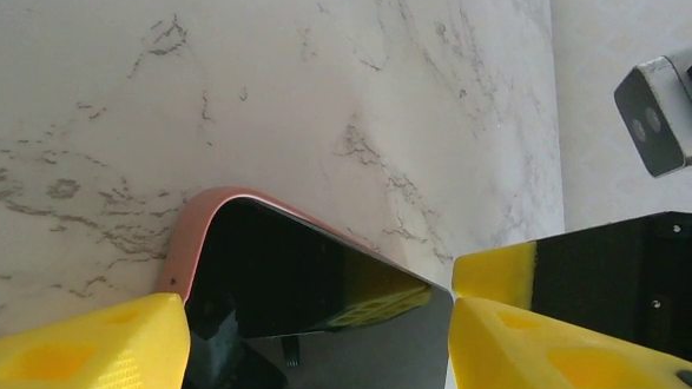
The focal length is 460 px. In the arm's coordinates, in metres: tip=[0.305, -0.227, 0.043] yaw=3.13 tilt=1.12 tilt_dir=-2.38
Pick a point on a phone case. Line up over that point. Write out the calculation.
Phone case: at (191, 225)
Going straight down, the gripper lands at: (233, 310)
Offset right in the picture ≈ -0.011 m
Offset up in the picture ≈ 0.019 m
Picture right, in the arm's axes = (cos(yaw), sin(yaw)) = (cos(3.13), sin(3.13)) = (-1.000, 0.012)
Picture up, in the arm's axes = (-sin(yaw), cos(yaw)) = (-0.012, -1.000)
Move = offset right × picture right + offset up × picture up = -0.011 × (-1.000, 0.012) + 0.019 × (-0.012, -1.000) = (0.011, -0.019) m
Goal = tip + move = (0.305, -0.227) + (0.011, -0.019) = (0.316, -0.246) m
Length of the move = √(0.011² + (-0.019)²) = 0.022 m
Lined up already (within 0.02 m)? 0.022 ≥ 0.02, so no
